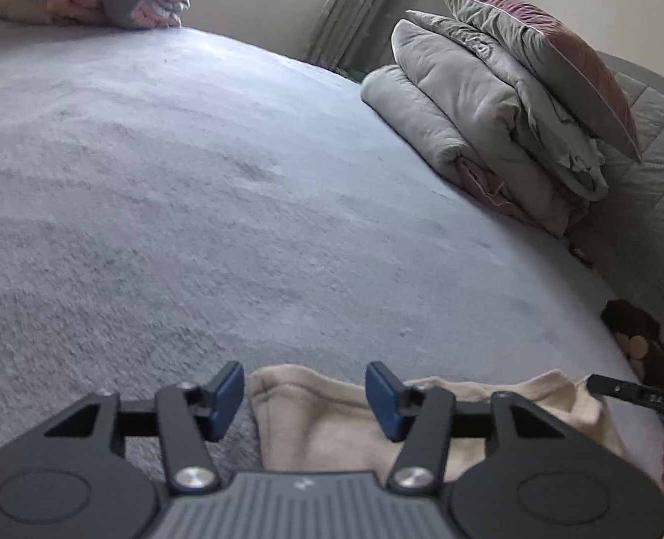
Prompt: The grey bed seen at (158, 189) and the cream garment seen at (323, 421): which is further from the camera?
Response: grey bed

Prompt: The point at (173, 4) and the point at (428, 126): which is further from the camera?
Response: point at (173, 4)

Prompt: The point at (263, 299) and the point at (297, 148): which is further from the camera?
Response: point at (297, 148)

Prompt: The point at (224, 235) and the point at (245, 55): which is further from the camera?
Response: point at (245, 55)

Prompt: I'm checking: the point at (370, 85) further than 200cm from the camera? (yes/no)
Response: no

